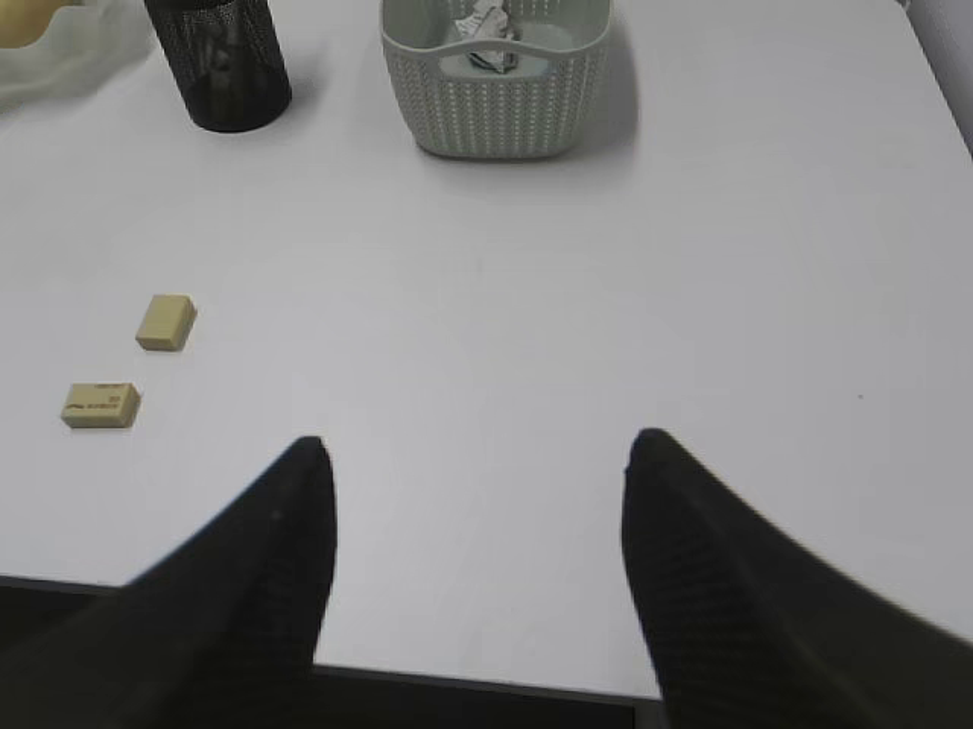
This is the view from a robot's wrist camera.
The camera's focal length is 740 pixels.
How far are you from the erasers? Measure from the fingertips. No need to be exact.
Approx. 35 cm
